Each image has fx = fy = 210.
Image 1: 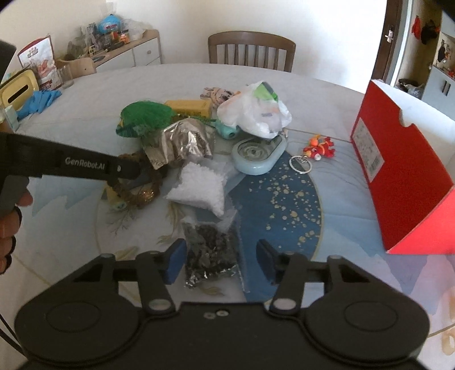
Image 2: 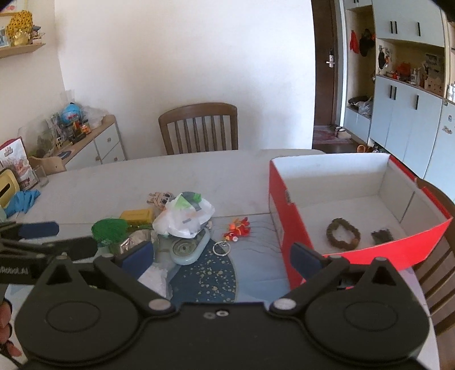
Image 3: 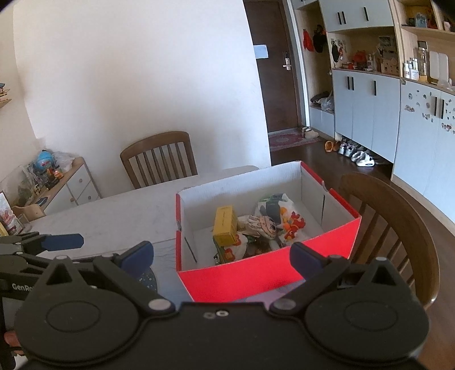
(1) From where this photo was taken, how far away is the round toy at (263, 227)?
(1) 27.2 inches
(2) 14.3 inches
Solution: 2
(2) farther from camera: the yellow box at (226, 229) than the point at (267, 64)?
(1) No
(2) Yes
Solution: 1
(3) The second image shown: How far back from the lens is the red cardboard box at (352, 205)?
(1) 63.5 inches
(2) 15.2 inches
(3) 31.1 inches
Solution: 2
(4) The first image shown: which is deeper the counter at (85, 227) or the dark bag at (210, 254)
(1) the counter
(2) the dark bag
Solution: 1
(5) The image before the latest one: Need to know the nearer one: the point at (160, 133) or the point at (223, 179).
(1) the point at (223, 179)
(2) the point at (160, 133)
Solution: 1
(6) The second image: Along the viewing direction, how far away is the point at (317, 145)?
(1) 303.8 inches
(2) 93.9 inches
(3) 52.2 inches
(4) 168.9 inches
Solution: 2
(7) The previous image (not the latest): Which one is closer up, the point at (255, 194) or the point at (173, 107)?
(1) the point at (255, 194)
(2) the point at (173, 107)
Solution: 1
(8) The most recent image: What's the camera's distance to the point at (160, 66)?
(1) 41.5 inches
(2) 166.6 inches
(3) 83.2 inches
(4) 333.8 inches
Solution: 1
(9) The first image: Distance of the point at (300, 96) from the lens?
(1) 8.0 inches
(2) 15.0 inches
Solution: 2
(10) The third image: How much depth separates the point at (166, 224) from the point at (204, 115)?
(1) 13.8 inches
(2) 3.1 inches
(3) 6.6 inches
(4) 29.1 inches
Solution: 4
